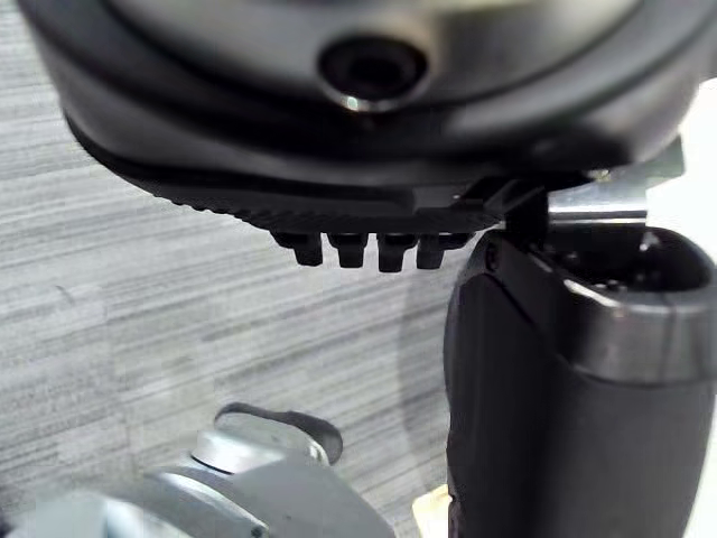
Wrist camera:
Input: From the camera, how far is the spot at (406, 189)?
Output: approx. 6.0 centimetres
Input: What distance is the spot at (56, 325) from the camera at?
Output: approx. 51.5 centimetres
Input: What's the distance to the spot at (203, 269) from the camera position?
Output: approx. 56.7 centimetres
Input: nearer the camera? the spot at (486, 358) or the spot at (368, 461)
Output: the spot at (486, 358)
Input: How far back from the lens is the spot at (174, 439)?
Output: approx. 52.8 centimetres
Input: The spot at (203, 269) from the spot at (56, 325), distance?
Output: approx. 22.8 centimetres
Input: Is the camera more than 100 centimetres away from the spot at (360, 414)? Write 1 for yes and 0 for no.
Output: 0
